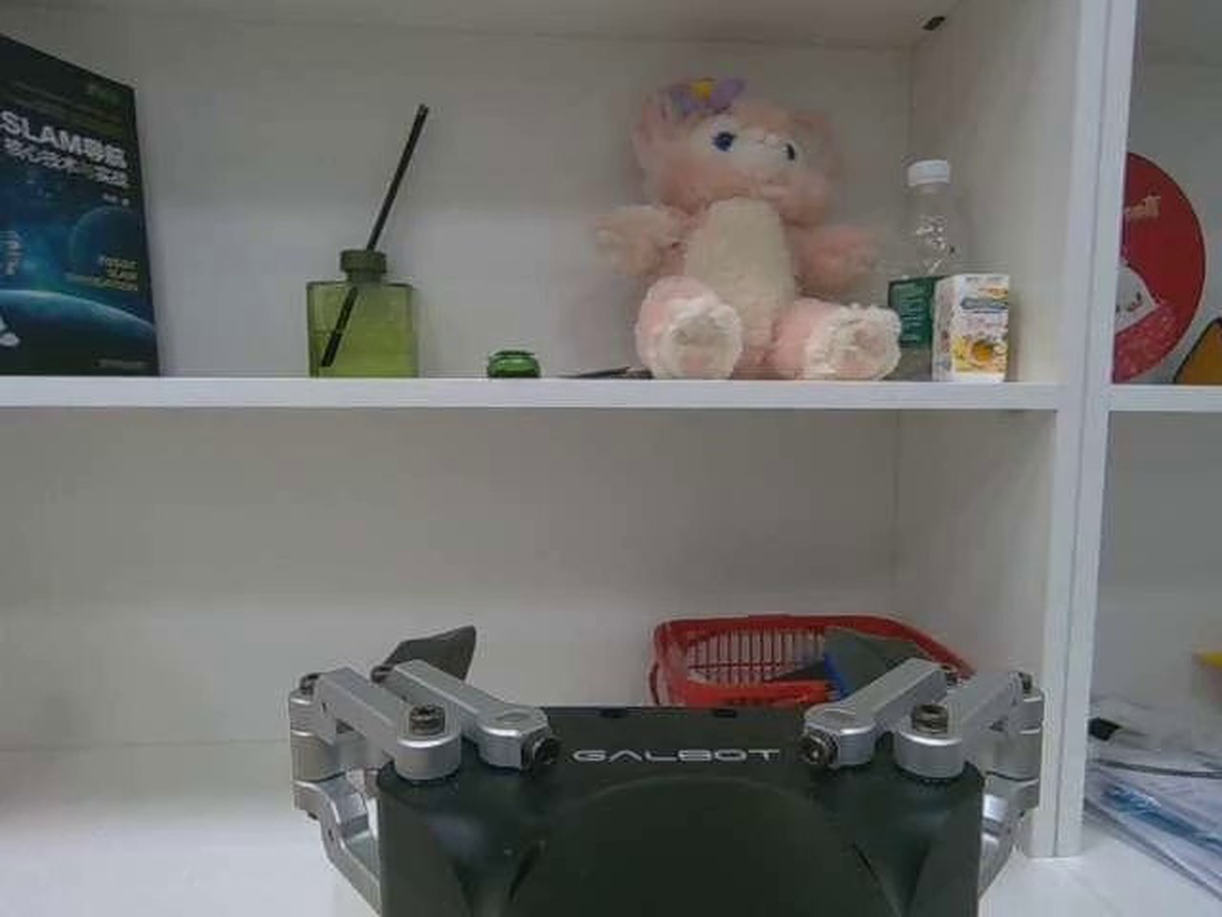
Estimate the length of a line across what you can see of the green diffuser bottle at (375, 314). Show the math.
Actual size ≈ 9.2 cm
Opposite edges: (308, 314), (413, 314)
Apparent size = 413 − 308 = 105 px
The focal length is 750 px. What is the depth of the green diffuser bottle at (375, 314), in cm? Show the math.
Distance = focal length × actual size / apparent size = 750 × 9.2 / 105 = 65.7 cm
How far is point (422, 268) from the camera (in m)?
0.701
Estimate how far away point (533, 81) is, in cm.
69.0
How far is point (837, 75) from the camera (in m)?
0.711
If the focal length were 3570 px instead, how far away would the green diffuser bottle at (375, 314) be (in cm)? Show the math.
Distance = focal length × actual size / apparent size = 3570 × 9.2 / 105 = 312.8 cm
